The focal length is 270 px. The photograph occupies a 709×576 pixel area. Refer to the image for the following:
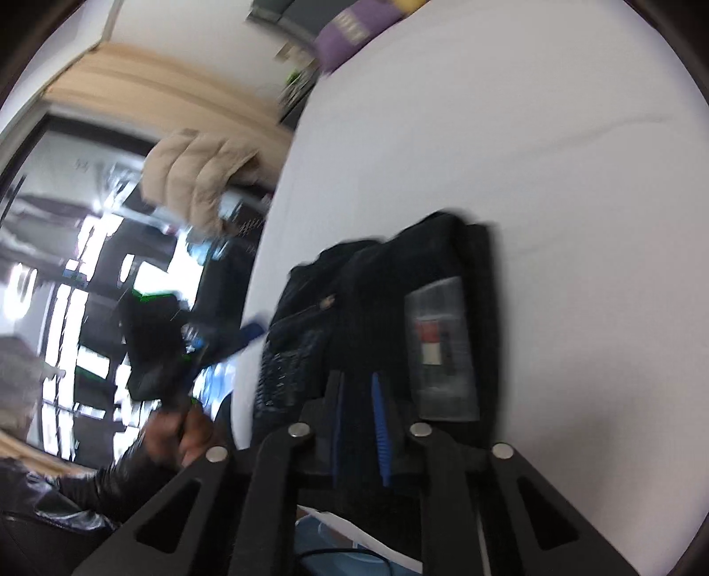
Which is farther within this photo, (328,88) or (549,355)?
(328,88)

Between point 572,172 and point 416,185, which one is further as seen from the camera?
point 416,185

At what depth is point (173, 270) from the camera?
242.1 cm

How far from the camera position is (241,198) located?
1.409m

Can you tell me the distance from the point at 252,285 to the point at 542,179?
1.803 ft

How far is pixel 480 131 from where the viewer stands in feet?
0.727

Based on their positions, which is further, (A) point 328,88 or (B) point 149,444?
(A) point 328,88

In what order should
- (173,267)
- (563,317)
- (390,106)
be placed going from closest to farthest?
(563,317) → (390,106) → (173,267)

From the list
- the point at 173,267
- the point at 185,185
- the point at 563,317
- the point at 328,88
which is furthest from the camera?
the point at 173,267

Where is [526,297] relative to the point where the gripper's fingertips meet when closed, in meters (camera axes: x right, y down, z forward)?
(0.116, -0.044, 0.032)

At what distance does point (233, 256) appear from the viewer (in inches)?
67.91

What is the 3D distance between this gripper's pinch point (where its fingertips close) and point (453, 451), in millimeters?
65

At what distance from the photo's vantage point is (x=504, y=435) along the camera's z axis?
14.6 centimetres

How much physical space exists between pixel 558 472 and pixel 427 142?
1.130 ft

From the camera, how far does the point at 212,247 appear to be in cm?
156.4

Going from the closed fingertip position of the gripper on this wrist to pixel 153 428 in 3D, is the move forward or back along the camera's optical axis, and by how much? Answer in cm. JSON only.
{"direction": "forward", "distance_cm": 5.5}

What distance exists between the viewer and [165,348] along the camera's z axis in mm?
226

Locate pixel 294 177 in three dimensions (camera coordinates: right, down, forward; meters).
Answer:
(-0.145, -0.313, 0.592)

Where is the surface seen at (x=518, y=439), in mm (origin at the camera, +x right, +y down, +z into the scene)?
(104, 84, 137)

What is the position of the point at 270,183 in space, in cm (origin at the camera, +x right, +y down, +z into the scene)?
(-52.0, -76.9, 151.1)

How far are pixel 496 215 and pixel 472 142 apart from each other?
10.2cm

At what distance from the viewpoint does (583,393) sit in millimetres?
115

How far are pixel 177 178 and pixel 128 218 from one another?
1.581 metres

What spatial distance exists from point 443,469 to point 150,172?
1.589m

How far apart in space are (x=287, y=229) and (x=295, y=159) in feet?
0.952

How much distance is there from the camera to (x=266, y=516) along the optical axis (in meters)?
0.048

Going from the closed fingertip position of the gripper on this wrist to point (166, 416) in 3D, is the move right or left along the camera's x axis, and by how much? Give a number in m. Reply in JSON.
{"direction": "left", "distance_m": 0.177}
